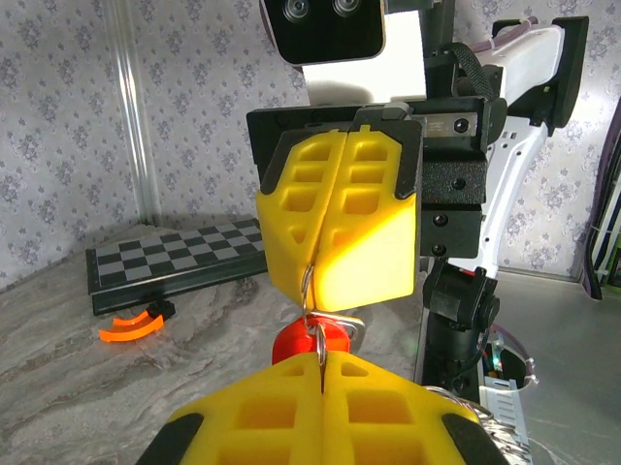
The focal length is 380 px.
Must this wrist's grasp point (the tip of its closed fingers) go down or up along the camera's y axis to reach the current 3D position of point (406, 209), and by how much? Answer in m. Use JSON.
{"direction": "up", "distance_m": 0.041}

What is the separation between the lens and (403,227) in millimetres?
106

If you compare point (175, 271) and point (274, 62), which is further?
point (274, 62)

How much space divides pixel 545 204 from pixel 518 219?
0.054 meters

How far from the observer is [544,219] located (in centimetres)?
72.8

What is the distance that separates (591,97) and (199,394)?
30.06 inches

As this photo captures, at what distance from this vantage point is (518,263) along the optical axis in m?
0.775

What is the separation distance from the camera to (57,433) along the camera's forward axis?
417 millimetres

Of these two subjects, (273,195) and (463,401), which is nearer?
(273,195)

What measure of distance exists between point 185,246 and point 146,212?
331 mm

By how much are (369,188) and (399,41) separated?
0.072 meters

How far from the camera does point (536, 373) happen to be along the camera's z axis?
514 millimetres

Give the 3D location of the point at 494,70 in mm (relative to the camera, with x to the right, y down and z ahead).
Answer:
(137, -125, 288)

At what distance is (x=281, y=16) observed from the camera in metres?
0.136

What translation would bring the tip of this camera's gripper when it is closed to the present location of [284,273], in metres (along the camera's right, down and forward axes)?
(-0.010, -0.023, 0.018)

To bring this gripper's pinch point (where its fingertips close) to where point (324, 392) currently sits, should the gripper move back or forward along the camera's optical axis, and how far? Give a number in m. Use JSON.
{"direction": "back", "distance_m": 0.022}

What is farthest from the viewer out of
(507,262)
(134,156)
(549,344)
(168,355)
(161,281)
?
(134,156)

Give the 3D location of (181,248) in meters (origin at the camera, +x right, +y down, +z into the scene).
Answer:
(-0.262, 0.030, 0.748)

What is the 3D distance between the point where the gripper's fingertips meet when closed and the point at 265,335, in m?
0.504

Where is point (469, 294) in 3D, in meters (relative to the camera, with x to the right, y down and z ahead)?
(0.182, 0.072, 0.449)

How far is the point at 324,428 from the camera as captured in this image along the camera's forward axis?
0.060m

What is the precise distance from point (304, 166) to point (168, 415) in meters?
0.429

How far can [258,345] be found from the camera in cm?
55.7

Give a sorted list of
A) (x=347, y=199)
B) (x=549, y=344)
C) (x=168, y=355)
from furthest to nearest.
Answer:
(x=549, y=344) → (x=168, y=355) → (x=347, y=199)

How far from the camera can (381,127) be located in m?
0.135

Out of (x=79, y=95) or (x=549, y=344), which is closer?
(x=549, y=344)

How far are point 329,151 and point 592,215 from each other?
0.755 m
